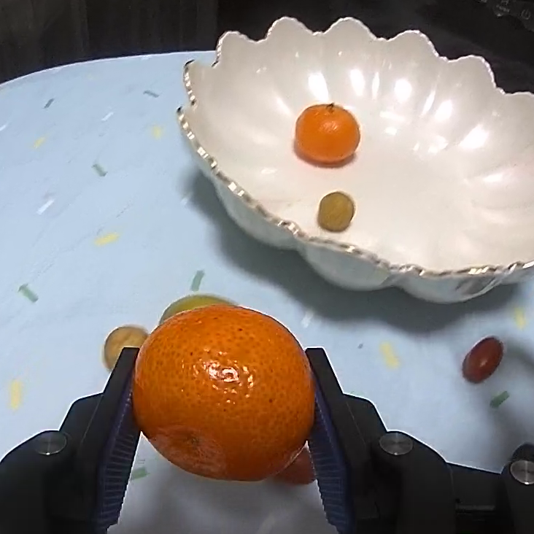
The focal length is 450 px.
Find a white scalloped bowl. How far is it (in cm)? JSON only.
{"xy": [464, 192], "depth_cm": 29.5}
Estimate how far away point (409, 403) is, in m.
0.20
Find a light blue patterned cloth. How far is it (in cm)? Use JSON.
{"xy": [54, 208], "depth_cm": 28.4}
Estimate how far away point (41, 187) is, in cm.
29.8
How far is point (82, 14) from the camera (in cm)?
52.1
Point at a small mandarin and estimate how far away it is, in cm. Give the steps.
Position in the image: (326, 129)
Edges: (327, 104), (327, 165)
Size in the image = 165 − 104 = 61 px
Actual size ≈ 4.2 cm
Depth = focal length × actual size ÷ size in the image = 450 × 4.2 ÷ 61 = 31.0 cm
